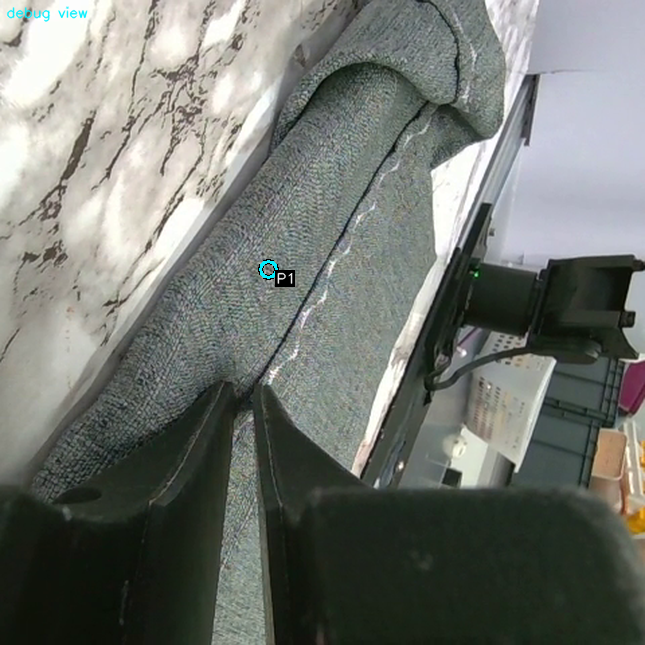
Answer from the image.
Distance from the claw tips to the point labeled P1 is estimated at 1.4 inches.
